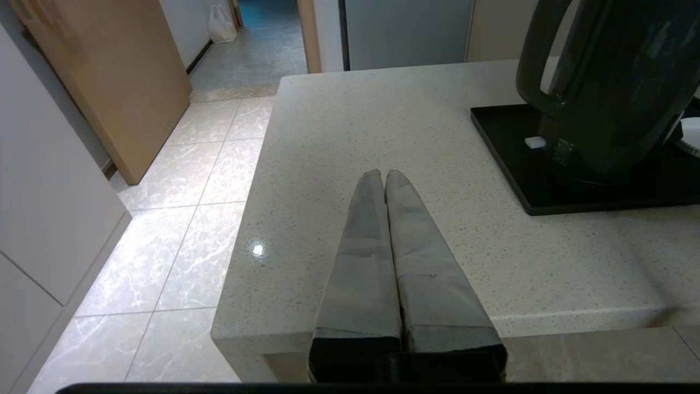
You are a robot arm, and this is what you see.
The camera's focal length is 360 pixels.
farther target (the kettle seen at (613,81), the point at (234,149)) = The point at (234,149)
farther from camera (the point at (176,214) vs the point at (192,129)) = The point at (192,129)
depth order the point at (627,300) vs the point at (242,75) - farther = The point at (242,75)
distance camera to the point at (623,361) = 1.09 m
